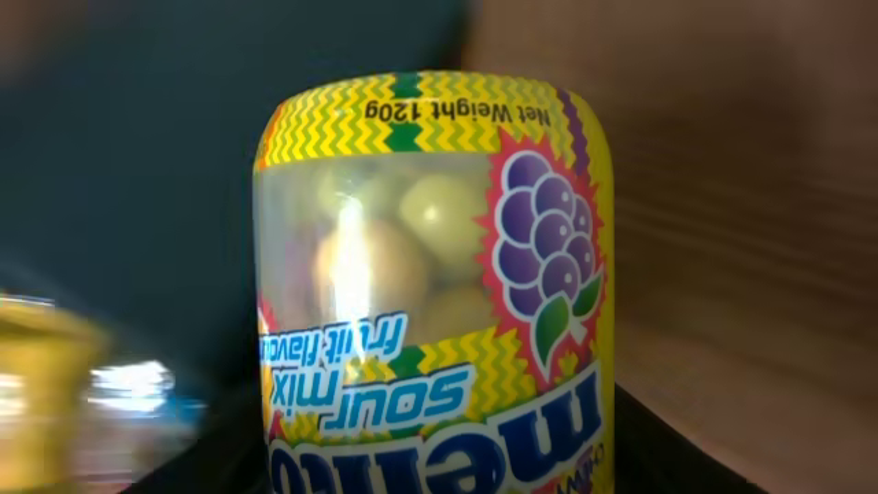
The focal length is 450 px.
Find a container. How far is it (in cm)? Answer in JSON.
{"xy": [434, 177], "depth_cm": 5.8}
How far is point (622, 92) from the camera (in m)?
0.17
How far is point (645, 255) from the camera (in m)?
0.16
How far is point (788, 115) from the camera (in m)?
0.15
